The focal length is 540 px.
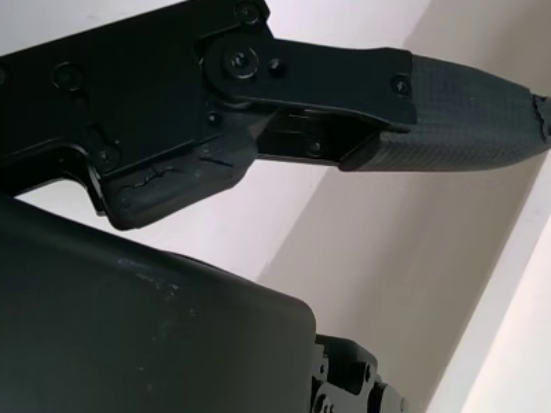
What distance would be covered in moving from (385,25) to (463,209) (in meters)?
0.272

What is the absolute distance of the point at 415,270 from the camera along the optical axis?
2.374 feet

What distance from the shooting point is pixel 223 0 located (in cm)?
8.8

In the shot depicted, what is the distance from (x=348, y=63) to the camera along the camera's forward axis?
0.303ft

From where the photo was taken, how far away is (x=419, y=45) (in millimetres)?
822

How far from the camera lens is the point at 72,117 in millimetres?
77

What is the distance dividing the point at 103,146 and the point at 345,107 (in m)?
0.040

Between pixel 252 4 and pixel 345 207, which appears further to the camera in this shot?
pixel 345 207

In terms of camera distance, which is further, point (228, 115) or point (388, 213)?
point (388, 213)

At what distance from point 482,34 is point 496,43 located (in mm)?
29

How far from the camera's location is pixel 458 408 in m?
0.562

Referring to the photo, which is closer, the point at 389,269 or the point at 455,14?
the point at 389,269

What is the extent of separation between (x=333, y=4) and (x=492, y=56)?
452 mm

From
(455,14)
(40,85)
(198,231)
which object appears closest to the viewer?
(40,85)

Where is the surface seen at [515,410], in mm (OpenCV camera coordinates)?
(294, 249, 673)

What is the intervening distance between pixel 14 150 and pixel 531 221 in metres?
0.641

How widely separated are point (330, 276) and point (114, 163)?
2.157ft

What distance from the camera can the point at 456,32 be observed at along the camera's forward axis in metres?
0.839

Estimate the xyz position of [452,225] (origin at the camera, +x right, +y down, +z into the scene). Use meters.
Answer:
(0.242, 0.025, 0.737)

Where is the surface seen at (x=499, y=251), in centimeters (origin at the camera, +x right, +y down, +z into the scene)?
(27.3, 5.5, 65.9)

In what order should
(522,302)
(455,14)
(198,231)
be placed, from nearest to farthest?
(198,231), (522,302), (455,14)

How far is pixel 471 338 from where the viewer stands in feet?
1.921

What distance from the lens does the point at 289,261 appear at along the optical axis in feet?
2.384
